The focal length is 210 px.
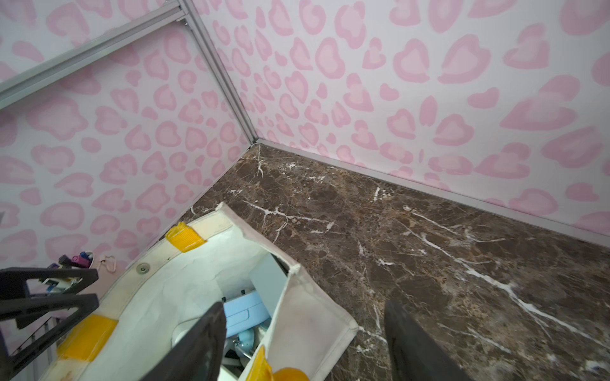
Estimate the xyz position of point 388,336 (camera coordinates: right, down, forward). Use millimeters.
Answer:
(36, 57, 90)

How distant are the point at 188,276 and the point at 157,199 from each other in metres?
0.454

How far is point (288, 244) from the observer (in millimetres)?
481

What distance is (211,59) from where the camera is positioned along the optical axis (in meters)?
0.633

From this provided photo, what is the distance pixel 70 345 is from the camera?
0.223 metres

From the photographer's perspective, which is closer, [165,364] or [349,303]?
[165,364]

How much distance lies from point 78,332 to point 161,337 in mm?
97

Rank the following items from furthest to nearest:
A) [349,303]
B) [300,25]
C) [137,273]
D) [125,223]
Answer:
[125,223] > [300,25] > [349,303] > [137,273]

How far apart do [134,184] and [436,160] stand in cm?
76.9

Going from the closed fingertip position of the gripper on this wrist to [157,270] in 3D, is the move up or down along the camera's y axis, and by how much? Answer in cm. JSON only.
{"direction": "down", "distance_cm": 5.2}

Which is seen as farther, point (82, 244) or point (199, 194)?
point (199, 194)

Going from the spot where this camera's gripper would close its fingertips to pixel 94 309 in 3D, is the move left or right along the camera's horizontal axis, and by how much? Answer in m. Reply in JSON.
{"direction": "left", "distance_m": 0.215}

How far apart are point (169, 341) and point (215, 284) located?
94 mm

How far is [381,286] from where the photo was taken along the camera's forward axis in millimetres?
375

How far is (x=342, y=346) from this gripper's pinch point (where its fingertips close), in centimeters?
28.0

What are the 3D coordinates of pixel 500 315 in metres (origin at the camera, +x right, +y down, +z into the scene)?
(0.286, 0.167, 0.308)

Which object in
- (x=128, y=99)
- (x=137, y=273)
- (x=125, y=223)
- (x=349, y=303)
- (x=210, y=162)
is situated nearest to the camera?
(x=137, y=273)

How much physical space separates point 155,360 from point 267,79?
588 mm

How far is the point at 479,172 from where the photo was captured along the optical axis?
40.2 centimetres

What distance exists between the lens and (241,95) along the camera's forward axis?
28.28 inches

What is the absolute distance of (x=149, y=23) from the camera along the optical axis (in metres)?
0.508

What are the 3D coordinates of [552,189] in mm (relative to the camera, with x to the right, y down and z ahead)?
(408, -3, 348)

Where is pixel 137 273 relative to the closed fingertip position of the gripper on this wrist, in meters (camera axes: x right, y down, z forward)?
(-0.219, 0.051, 0.187)

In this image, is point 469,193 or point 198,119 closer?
point 469,193

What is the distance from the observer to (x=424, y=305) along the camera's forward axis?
13.40 inches

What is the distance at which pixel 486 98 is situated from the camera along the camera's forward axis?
0.322 metres

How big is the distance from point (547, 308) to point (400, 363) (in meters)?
0.387
